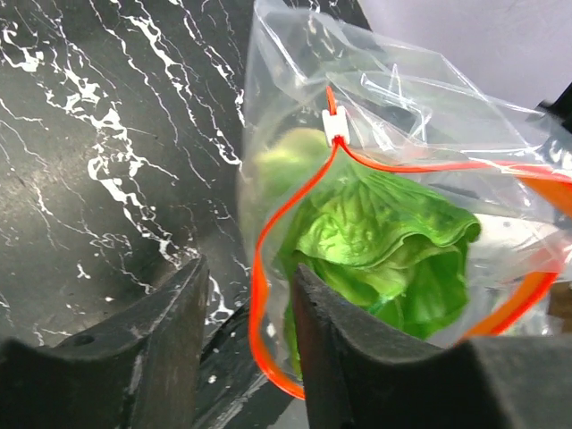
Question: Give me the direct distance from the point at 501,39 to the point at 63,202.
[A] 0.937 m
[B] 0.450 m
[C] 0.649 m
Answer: C

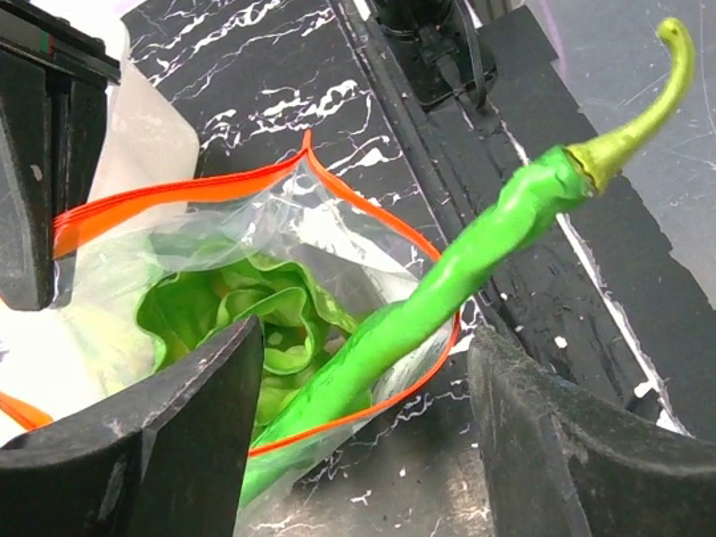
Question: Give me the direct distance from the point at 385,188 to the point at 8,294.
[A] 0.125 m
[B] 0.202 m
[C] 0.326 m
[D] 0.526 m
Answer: C

